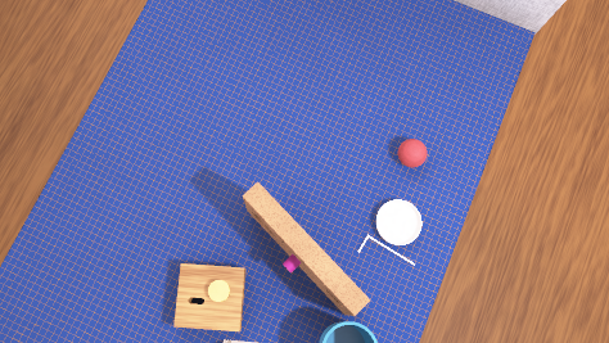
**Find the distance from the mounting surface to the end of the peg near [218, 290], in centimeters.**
1

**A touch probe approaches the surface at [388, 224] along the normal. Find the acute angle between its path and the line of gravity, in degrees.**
0

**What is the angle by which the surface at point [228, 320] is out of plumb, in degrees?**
90

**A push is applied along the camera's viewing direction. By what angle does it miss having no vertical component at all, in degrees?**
77

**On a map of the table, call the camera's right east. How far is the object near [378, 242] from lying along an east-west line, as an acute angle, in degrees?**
31

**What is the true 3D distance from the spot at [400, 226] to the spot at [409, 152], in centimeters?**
11

